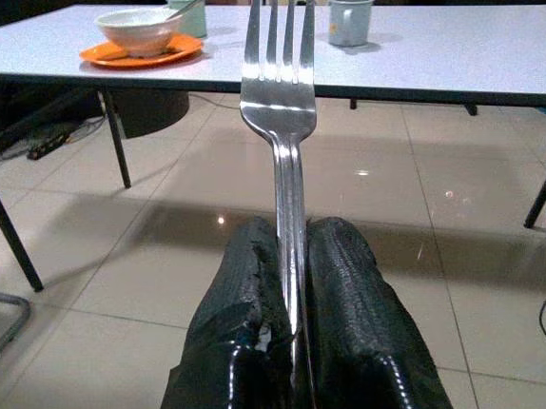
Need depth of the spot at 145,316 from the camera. I'd estimate 101.9 cm.
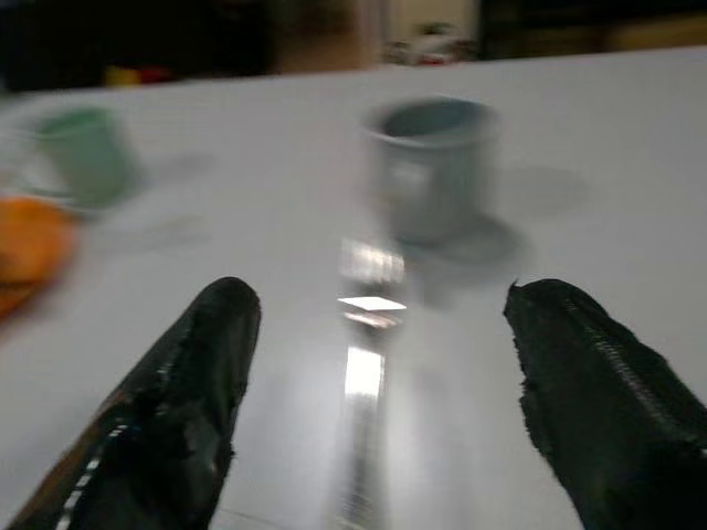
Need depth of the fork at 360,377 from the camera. I'd estimate 21.8 cm.
